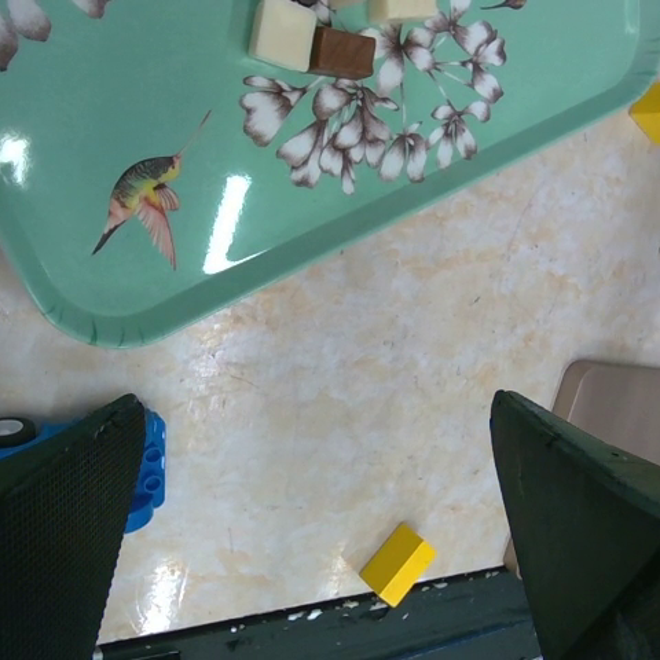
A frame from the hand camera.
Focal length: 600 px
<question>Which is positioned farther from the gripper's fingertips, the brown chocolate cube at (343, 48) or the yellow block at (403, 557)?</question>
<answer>yellow block</answer>
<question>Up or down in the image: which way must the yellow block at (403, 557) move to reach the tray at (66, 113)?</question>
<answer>up</answer>
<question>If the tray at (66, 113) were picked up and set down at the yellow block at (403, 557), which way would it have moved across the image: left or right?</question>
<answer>right</answer>
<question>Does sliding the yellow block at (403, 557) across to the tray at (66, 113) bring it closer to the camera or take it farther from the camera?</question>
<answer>closer</answer>
